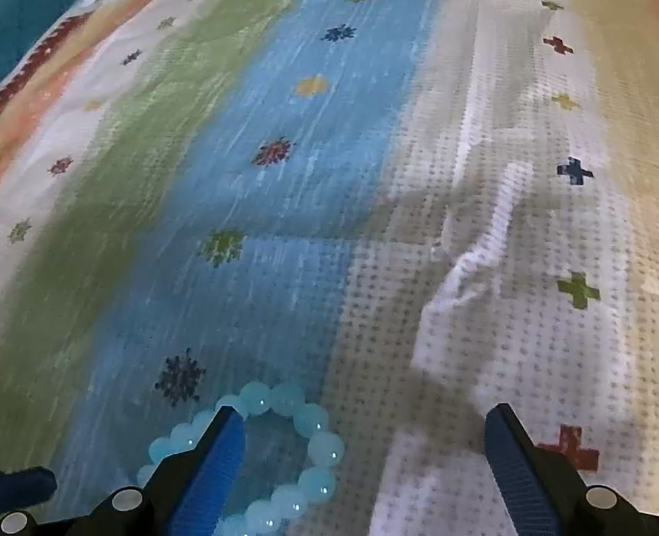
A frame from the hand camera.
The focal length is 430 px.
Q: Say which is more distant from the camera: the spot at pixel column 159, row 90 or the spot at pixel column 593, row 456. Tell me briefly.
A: That's the spot at pixel column 159, row 90.
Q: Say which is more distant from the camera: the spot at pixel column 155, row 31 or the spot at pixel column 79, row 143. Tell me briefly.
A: That's the spot at pixel column 155, row 31.
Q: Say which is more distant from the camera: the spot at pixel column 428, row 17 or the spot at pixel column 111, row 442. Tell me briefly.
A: That's the spot at pixel column 428, row 17.
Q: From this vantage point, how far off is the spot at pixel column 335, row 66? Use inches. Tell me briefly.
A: Estimated at 9.3 in.
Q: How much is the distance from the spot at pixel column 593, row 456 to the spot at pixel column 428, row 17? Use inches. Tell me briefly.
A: My estimate is 10.6 in.
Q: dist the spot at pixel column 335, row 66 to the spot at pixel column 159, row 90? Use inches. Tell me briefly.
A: Just about 5.2 in.
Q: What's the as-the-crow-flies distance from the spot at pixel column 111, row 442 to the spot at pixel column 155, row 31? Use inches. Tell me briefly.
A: That's roughly 14.3 in.
